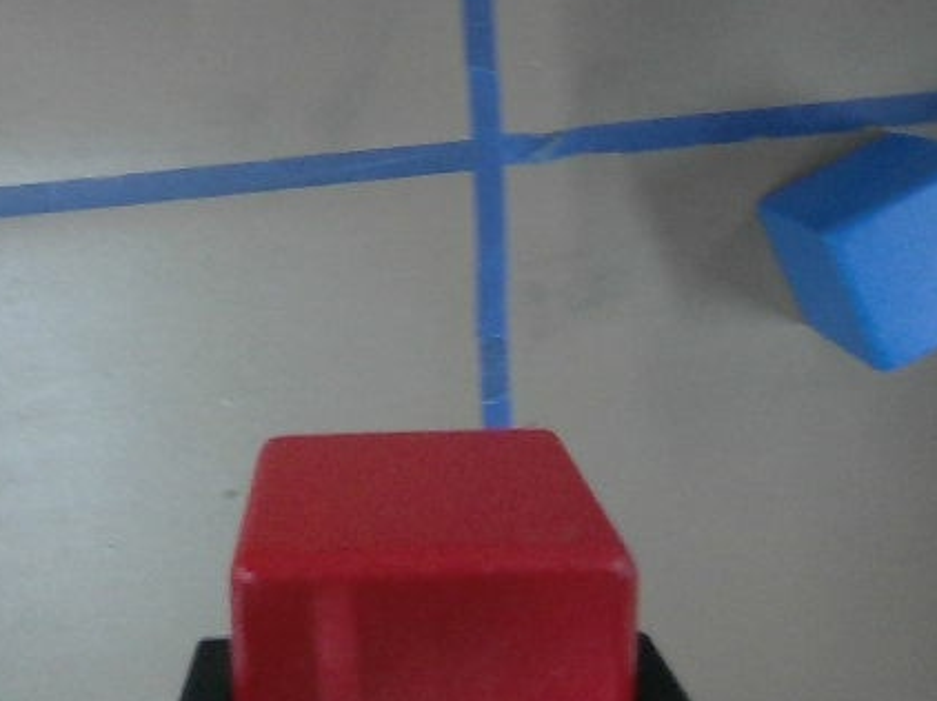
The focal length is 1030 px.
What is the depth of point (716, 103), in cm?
32.5
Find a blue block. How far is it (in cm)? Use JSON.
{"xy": [900, 247], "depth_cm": 28.7}
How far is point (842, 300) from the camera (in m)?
0.300
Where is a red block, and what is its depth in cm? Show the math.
Position in the image: (436, 584)
Edge pixels: (234, 641), (633, 641)
Apparent size = 633 − 234 = 399 px
Real size ≈ 4.9 cm
Distance = focal length × real size / apparent size = 1030 × 4.9 / 399 = 12.6 cm
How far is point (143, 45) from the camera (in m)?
0.316
